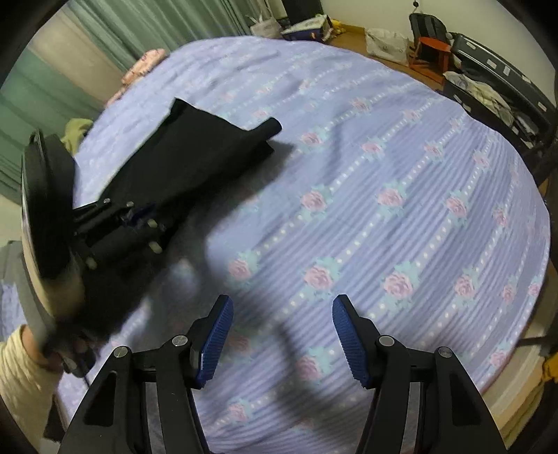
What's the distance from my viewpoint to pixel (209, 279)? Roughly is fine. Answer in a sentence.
The distance from the camera to pixel (209, 279) is 18 centimetres.

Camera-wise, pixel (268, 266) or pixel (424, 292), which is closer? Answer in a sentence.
Of the two, pixel (268, 266) and pixel (424, 292), the one nearest the camera is pixel (424, 292).

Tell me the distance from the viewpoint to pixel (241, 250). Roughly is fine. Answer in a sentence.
The z-distance from the camera to pixel (241, 250) is 18 centimetres.

